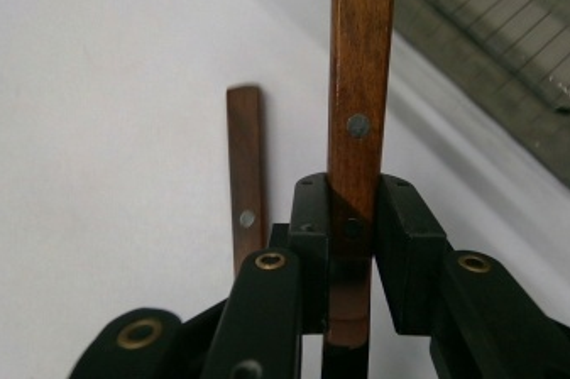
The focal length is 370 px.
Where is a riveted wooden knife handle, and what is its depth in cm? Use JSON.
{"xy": [247, 200], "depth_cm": 14.8}
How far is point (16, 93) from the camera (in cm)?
17.7
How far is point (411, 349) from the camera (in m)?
0.139
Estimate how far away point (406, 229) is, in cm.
7.1
